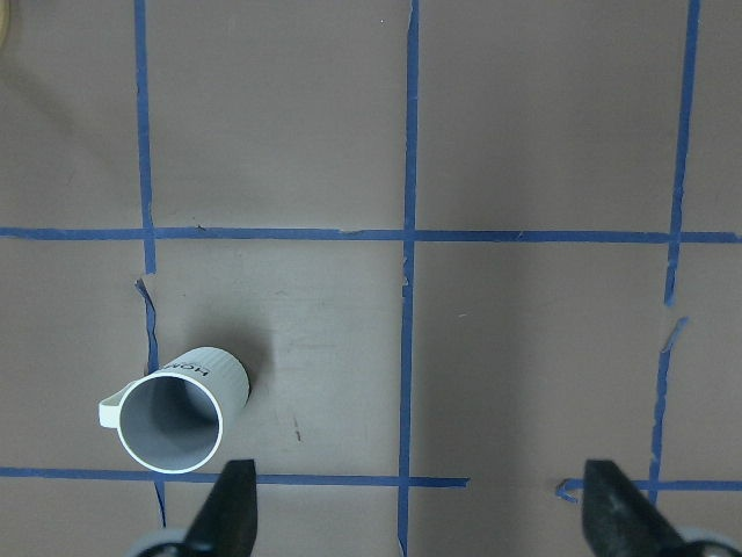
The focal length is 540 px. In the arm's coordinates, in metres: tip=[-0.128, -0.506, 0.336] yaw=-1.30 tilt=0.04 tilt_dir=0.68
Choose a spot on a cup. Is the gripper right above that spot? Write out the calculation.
Cup: at (171, 417)
Spot straight below the gripper: (395, 311)
Offset right in the picture ≈ -0.210 m
Offset up in the picture ≈ -0.090 m
Picture right, in the arm's axes = (cos(yaw), sin(yaw)) = (cos(-1.30), sin(-1.30)) = (0.267, -0.964)
Picture up, in the arm's axes = (-sin(yaw), cos(yaw)) = (0.964, 0.267)
Move = offset right × picture right + offset up × picture up = -0.210 × (0.267, -0.964) + (-0.090) × (0.964, 0.267) = (-0.143, 0.178) m
Target = tip + move = (-0.128, -0.506) + (-0.143, 0.178) = (-0.271, -0.328) m
Distance to move = √((-0.143)² + 0.178²) = 0.228 m
Lined up (within 0.02 m)? 0.228 ≥ 0.02, so no
